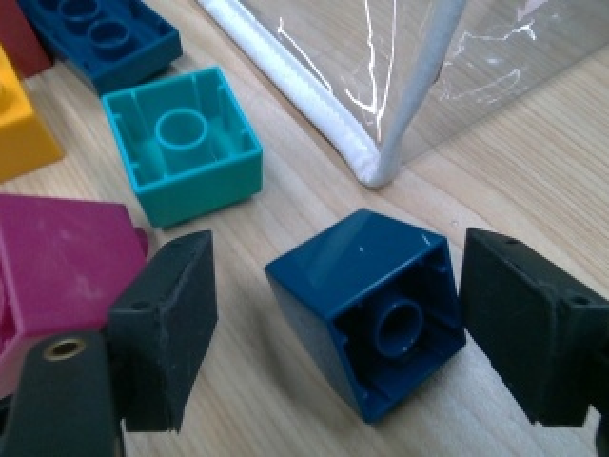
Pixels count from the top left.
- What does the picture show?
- Colourful plastic toy bricks lie on a light wood-grain surface beside a clear plastic item with pale edging, with black gripper fingers on either side of one brick.
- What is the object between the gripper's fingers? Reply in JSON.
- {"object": "dark blue toy brick"}
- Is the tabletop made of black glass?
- No, the tabletop has a light wood-grain surface.
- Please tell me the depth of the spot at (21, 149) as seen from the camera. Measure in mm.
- It's roughly 111 millimetres from the lens.
